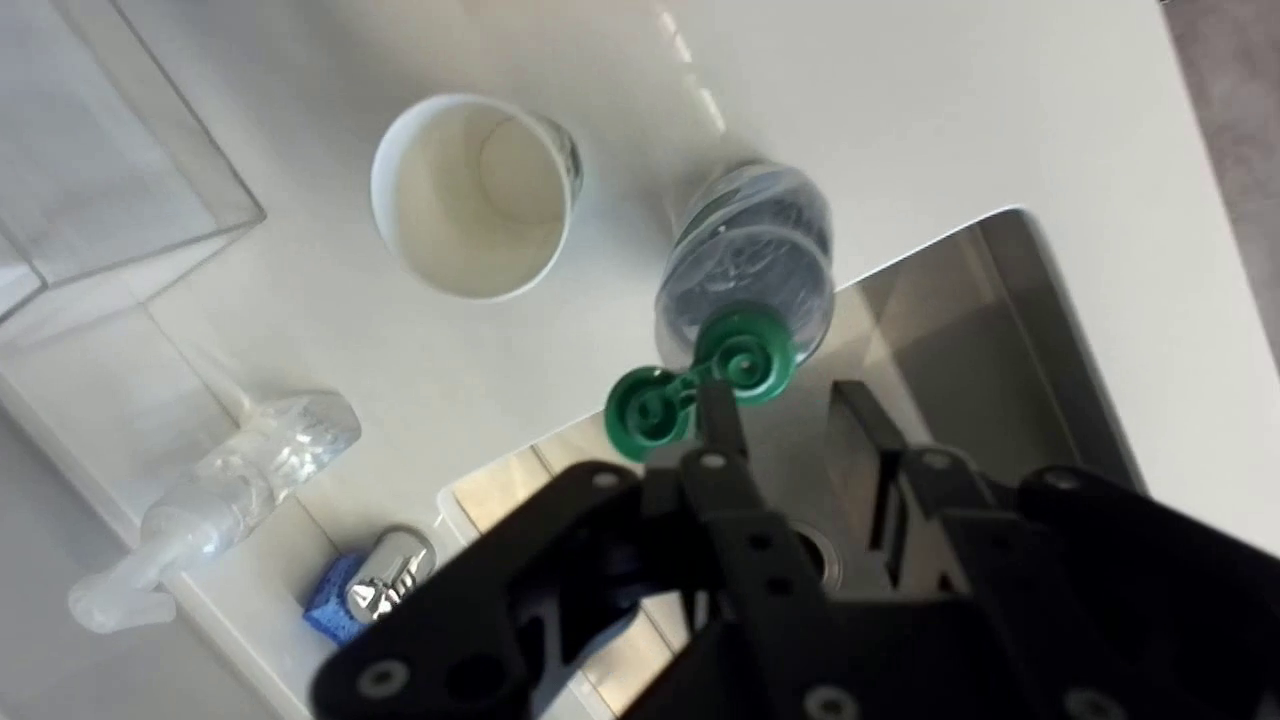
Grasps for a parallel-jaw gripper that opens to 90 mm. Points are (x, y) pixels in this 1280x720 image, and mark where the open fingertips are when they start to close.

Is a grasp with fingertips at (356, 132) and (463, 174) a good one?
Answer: Yes

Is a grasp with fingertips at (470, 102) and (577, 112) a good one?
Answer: No

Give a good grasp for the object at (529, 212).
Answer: [[507, 160], [540, 52]]

